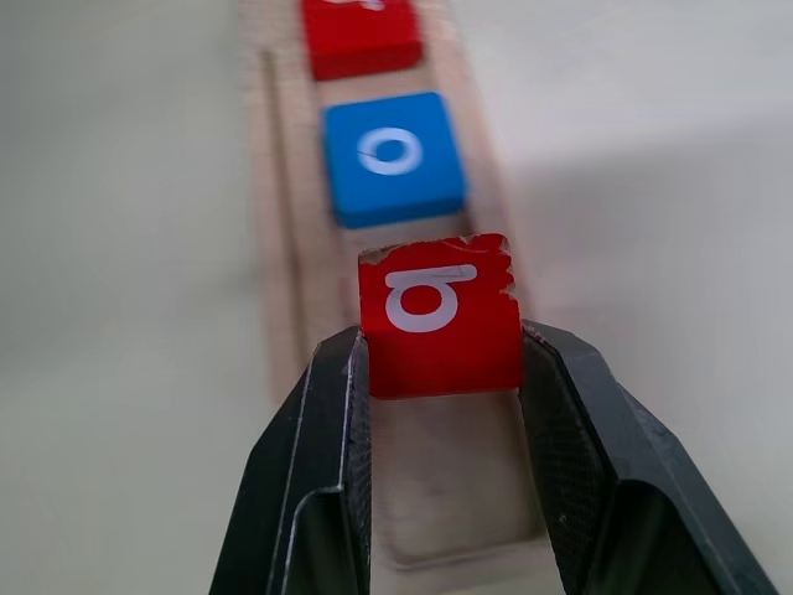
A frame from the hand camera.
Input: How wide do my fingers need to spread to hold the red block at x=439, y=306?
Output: approx. 3.0 cm
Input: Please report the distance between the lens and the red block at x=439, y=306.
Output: approx. 9.5 cm
